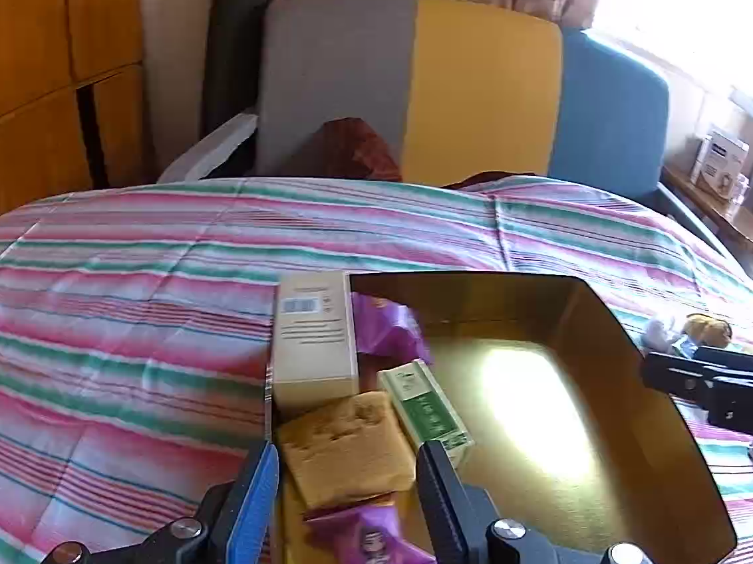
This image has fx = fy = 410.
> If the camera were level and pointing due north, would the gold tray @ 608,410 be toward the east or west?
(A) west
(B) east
B
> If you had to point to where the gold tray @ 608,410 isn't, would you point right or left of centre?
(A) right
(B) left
B
